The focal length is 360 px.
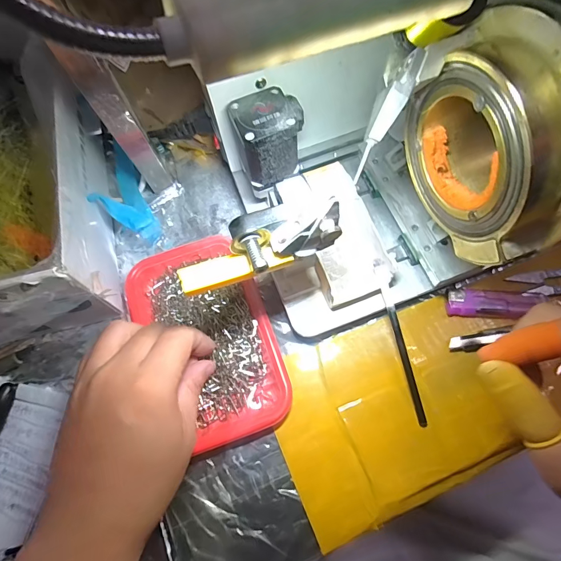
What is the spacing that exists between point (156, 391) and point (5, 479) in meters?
0.185

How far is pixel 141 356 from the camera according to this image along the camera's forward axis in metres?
0.222

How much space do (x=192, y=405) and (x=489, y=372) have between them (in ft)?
0.608

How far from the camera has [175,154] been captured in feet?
1.269

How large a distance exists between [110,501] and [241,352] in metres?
0.134

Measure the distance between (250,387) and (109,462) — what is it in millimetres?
120

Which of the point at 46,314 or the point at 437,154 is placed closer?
the point at 437,154

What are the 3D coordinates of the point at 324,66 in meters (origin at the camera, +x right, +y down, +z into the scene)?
(0.035, -0.171, 0.287)

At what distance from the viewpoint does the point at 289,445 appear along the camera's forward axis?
0.897 feet

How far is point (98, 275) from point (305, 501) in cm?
22.9

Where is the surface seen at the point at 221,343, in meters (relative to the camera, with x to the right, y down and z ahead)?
(-0.049, 0.052, 0.296)

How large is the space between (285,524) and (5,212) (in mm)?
323

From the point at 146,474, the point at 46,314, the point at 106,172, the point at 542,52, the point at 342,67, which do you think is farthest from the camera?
the point at 106,172

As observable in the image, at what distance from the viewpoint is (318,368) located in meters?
0.295

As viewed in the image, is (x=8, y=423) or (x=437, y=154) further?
(x=8, y=423)

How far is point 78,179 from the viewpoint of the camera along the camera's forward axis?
285 mm

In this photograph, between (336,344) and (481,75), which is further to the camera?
(336,344)

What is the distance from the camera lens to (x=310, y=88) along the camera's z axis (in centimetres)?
30.0

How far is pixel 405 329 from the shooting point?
0.306 m

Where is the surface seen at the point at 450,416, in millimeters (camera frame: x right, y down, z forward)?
(130, 103, 274)

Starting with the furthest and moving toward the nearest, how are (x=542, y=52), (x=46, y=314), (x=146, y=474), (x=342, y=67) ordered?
(x=342, y=67)
(x=46, y=314)
(x=146, y=474)
(x=542, y=52)

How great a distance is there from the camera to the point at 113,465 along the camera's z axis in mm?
191

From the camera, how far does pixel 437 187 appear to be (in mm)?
218
